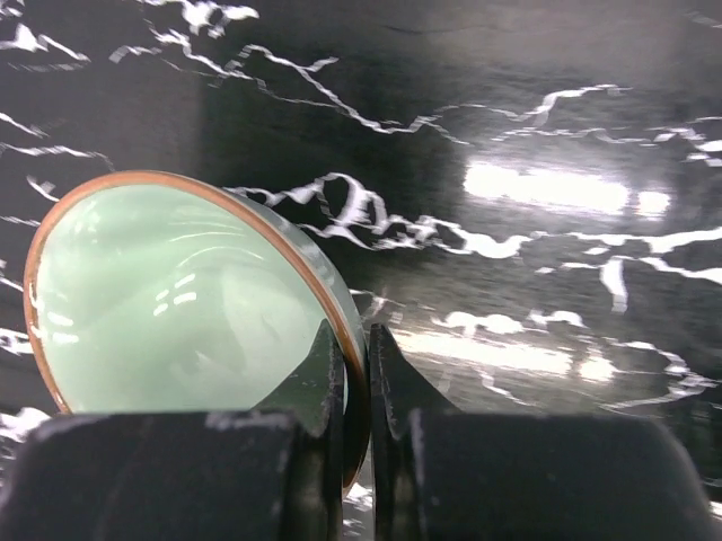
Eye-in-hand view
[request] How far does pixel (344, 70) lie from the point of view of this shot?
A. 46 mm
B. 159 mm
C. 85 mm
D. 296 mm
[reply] B
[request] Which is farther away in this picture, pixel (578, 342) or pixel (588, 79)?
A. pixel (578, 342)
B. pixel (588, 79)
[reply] A
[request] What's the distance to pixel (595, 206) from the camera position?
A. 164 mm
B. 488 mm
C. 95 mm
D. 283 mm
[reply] A
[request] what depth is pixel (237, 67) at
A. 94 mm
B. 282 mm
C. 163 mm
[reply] C
